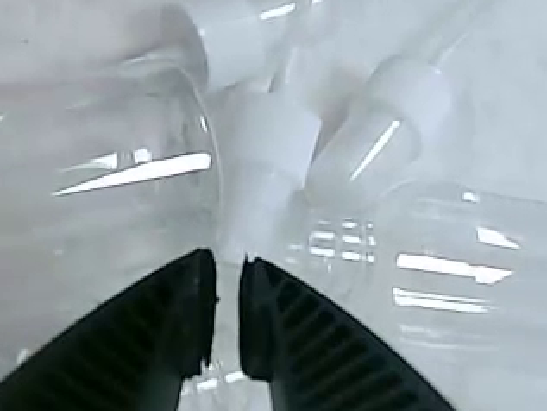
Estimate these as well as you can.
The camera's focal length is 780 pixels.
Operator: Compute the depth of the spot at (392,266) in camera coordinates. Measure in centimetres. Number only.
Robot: 19.7
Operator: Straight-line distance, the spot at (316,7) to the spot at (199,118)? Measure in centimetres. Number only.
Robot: 5.3
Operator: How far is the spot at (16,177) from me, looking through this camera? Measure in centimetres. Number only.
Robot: 17.8
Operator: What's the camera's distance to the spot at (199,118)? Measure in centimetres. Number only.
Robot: 19.5
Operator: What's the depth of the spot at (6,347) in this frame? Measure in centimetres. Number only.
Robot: 16.8
